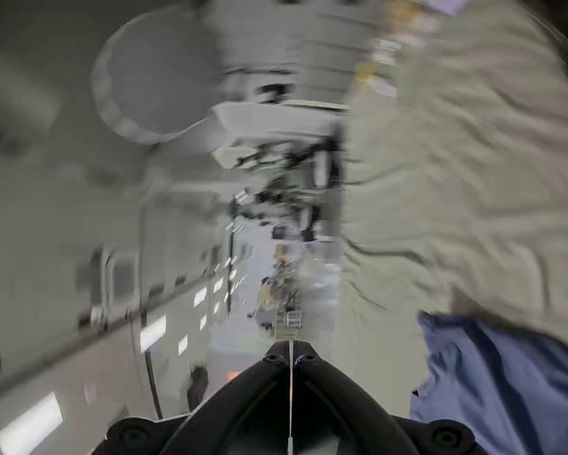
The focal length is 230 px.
Along the camera's viewing axis, point <341, 283> is 994 mm out.
The Euclidean distance from point <373, 139> to point <347, 205> measures 316 mm.
From the viewpoint of this photo, point <371, 212> is 679 mm away.
The camera sees point <359, 107> at a depth of 708 mm.
Measured from the camera, the closer of point <347, 205> and point <295, 201> is point <347, 205>.
Point <272, 213> is at a depth of 4413 mm.
Seen from the camera, point <373, 139> lies at a depth of 639 mm.
